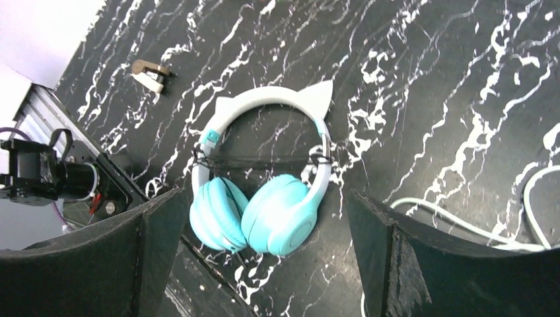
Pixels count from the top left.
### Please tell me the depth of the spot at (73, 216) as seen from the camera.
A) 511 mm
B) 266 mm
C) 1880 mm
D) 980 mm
A) 511 mm

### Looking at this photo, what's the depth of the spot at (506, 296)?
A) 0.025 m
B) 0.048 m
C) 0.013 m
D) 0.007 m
B) 0.048 m

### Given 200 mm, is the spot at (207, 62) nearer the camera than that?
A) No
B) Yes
A) No

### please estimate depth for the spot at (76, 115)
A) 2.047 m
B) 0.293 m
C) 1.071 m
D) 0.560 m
D) 0.560 m

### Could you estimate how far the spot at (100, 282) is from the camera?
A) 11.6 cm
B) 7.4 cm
B) 7.4 cm

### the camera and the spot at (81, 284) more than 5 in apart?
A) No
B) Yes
A) No

